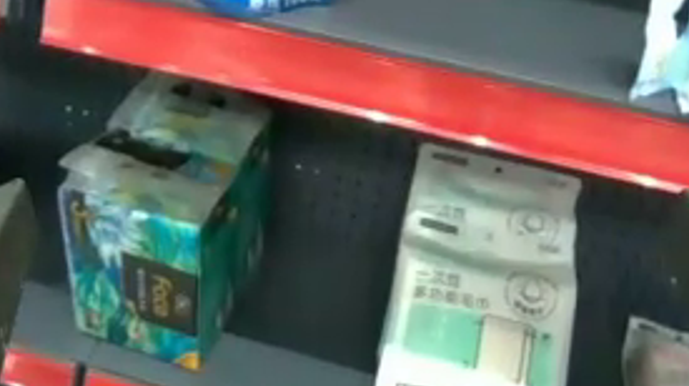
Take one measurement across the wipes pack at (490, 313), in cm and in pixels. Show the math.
Physical size: about 17.3 cm
Endpoints: (393, 295), (570, 328)
Size in the image = sqrt((570 - 393)^2 + (328 - 295)^2) = 180 px
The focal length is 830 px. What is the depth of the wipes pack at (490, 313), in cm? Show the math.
Distance = focal length * physical size / size in the image = 830 * 17.3 / 180 = 79.8 cm
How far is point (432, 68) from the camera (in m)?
0.497
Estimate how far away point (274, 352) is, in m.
0.855
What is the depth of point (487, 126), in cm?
50.0
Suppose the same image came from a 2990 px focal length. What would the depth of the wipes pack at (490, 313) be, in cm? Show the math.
Distance = focal length * physical size / size in the image = 2990 * 17.3 / 180 = 287.4 cm
